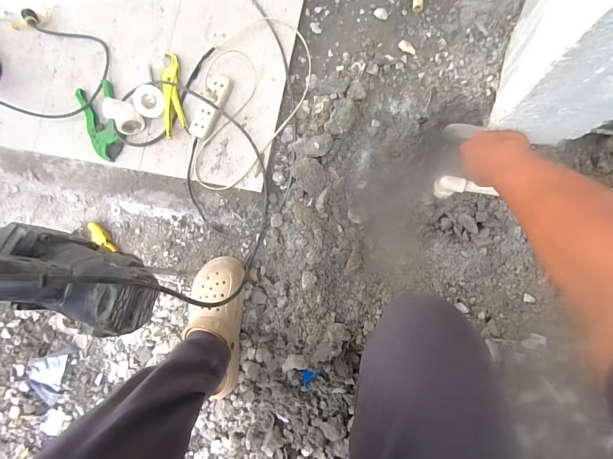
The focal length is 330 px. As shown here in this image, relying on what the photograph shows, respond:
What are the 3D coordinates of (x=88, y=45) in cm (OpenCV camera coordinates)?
(-54.2, -45.8, 81.6)

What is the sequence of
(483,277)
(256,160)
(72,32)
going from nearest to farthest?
(483,277) < (256,160) < (72,32)

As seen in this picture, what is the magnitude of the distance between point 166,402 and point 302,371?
325 millimetres

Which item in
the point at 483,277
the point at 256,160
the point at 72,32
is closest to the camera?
the point at 483,277

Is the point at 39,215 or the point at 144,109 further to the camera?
the point at 39,215

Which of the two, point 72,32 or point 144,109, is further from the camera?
point 72,32

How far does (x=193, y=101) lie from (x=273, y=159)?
0.746 ft

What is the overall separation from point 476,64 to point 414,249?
1.435 ft

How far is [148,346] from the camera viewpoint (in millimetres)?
749

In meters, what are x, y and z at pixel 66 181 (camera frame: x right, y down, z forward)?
(-0.598, -0.118, 0.811)

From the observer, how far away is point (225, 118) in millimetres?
729

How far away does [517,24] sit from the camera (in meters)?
0.705

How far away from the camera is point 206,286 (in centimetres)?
68.8

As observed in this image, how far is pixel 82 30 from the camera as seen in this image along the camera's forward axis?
81.8cm

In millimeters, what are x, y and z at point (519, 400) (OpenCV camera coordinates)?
(359, 288, 559)

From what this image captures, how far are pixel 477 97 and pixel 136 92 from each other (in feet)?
2.462

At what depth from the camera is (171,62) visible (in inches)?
29.90

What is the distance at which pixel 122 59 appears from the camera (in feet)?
2.579

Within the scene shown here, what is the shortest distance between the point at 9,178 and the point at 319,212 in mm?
814

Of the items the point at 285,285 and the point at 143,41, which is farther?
the point at 143,41

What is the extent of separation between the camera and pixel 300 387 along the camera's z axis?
2.197 ft

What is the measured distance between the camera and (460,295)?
0.641m

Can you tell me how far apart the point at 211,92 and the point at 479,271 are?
672 mm
